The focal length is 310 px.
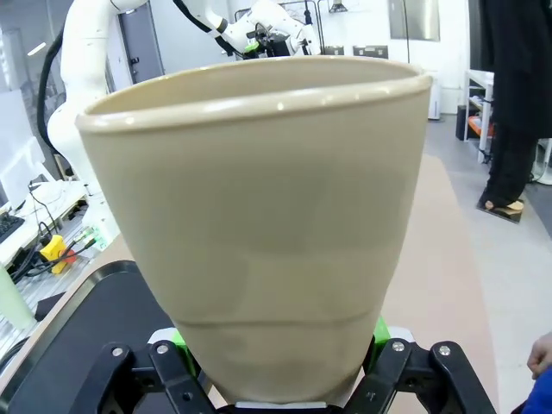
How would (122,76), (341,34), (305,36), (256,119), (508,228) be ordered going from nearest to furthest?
(256,119), (305,36), (508,228), (341,34), (122,76)

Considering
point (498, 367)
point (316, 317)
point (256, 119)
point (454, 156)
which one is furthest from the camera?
point (454, 156)

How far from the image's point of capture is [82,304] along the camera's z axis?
38.4 centimetres

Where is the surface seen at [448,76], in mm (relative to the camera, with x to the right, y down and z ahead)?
(2016, -1672, 3142)

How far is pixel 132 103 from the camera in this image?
0.082 metres

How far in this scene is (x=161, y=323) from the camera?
1.124 ft

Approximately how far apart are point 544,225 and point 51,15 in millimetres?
4522

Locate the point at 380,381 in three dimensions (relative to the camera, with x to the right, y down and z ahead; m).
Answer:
(0.029, 0.048, 0.078)

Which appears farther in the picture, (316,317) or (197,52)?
(197,52)

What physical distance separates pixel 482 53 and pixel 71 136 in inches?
159.41

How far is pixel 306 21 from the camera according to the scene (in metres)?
3.044

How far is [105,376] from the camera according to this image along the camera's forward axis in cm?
7.4

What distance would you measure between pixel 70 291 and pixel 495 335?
5.017ft

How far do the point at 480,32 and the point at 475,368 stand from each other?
4032 mm

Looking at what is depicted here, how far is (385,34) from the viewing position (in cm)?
304.6

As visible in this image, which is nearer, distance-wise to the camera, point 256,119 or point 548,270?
point 256,119

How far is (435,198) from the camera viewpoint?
49.2 centimetres

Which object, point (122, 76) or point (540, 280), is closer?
point (540, 280)

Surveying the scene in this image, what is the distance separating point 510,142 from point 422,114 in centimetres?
205.1

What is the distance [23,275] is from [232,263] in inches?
35.89

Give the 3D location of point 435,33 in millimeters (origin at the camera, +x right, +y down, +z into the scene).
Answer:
(1788, -2106, 2886)

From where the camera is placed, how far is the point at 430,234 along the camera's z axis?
0.419m

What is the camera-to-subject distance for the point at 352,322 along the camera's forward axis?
0.249ft
